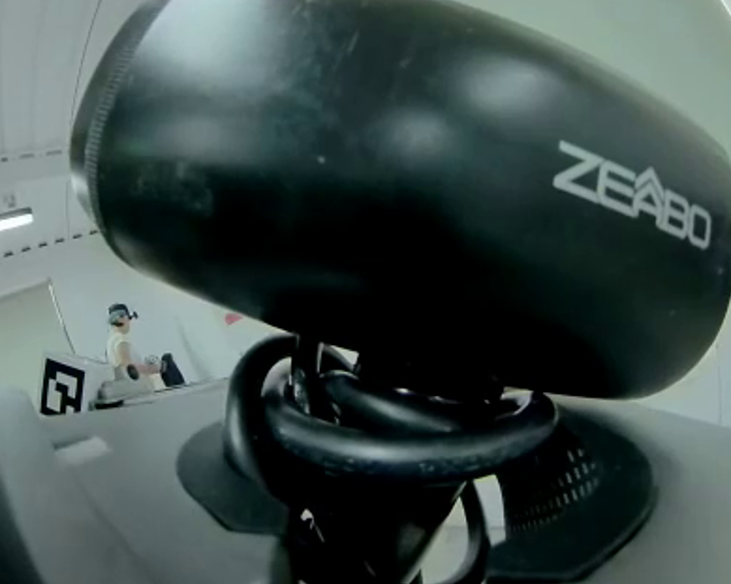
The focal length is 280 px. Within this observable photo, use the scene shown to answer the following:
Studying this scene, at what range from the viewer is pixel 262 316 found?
69 millimetres

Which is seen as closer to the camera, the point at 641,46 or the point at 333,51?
the point at 333,51

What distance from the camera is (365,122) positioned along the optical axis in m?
0.04

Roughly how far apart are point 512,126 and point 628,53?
46.55 inches

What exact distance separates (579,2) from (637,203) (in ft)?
4.05

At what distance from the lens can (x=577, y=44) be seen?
55.6 cm

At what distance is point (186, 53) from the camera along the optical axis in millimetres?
44

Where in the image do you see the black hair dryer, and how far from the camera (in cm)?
(397, 207), 4.9 cm

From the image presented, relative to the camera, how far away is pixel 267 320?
0.07m

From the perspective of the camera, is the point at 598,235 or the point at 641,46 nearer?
the point at 598,235

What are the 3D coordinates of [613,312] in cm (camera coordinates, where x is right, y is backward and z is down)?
(5.5, -5.0, 0.7)

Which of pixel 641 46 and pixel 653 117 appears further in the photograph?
pixel 641 46

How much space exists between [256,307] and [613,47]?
1.22 metres

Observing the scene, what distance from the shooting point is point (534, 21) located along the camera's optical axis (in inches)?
23.51

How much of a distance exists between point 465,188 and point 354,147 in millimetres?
21

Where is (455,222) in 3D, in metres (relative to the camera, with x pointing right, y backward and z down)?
(0.016, -0.048, -0.012)

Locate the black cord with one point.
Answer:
(378,432)

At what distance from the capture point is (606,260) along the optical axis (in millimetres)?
46

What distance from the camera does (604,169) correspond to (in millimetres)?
41
